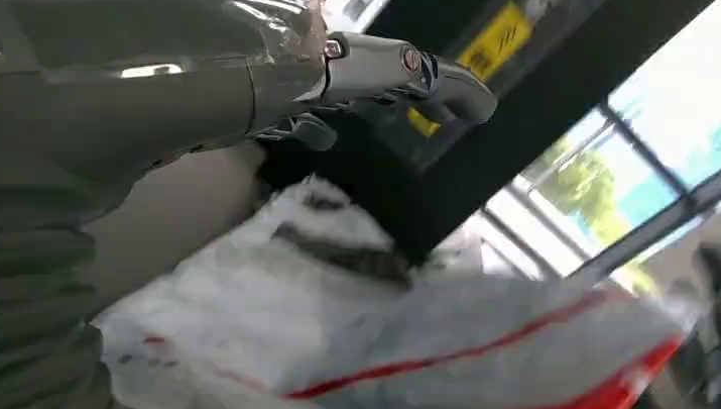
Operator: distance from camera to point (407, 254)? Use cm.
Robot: About 29.6 centimetres.
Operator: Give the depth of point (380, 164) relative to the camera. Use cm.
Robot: About 28.2 centimetres.
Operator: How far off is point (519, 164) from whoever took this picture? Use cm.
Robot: About 25.6 centimetres.
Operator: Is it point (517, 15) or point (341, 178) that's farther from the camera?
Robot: Point (341, 178).
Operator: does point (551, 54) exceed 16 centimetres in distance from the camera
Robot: Yes.
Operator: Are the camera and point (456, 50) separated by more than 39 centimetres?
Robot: No.
